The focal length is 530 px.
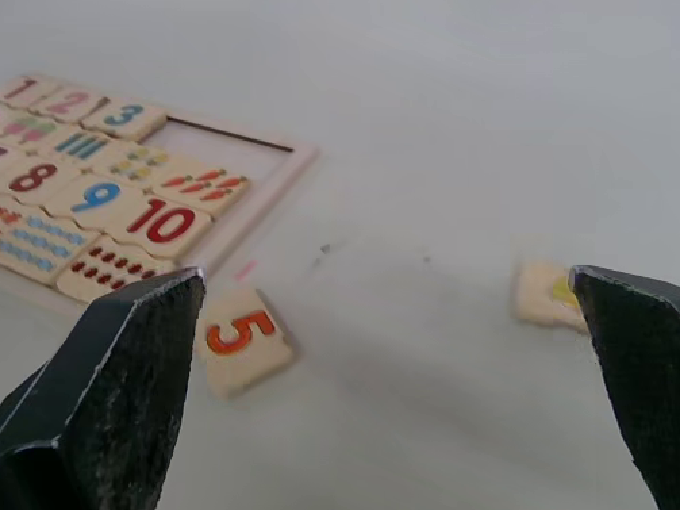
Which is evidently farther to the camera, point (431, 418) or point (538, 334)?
point (538, 334)

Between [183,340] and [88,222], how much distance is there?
142mm

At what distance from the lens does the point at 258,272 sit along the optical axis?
19.5 cm

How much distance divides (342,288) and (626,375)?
11.3 cm

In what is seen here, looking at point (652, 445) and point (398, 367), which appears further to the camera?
point (398, 367)

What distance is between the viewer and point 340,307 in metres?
0.182

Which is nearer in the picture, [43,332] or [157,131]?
[43,332]

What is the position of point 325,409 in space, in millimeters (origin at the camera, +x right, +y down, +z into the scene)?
(-4, 45, 154)

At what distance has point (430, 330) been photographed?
17.4 cm

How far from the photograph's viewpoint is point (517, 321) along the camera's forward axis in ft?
0.575

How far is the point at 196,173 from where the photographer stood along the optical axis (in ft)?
0.761

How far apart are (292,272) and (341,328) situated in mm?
32

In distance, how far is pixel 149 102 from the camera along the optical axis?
28.6 cm

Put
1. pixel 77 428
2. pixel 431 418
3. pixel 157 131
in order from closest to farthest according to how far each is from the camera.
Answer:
pixel 77 428, pixel 431 418, pixel 157 131

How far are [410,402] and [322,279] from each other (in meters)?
0.057

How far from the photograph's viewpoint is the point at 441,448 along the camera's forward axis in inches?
5.65

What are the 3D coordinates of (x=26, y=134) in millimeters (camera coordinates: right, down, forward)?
(-157, -60, 262)

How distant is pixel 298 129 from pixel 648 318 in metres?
0.209

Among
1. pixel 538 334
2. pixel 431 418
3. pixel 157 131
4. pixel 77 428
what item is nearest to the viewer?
pixel 77 428

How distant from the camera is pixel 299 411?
0.154 m

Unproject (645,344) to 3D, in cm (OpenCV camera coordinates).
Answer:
(4.6, 1.3, 8.0)

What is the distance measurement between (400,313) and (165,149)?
14.5 cm

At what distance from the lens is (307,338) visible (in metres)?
0.173
